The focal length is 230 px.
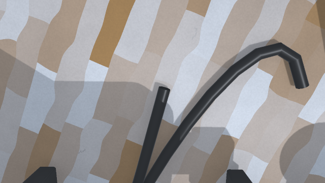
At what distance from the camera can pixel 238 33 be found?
0.344ft

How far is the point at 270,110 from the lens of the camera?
113 mm

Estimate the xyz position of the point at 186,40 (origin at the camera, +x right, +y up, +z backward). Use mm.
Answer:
(11, 23, -106)

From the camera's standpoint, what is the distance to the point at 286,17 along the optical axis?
0.338 ft

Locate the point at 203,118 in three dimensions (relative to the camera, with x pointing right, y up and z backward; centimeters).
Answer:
(2.0, -1.3, -11.4)

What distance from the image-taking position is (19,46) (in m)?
0.11

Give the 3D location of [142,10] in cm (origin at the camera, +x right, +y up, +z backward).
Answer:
(-0.9, 3.6, -10.3)

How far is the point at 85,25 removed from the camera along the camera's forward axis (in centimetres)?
10.4

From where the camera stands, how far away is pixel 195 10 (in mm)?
103

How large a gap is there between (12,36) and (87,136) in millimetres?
57

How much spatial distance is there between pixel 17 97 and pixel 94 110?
37 millimetres

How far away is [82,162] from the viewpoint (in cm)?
12.0

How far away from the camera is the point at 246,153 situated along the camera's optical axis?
119 mm

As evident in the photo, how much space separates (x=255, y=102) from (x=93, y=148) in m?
0.08

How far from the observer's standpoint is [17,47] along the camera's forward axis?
10.7cm
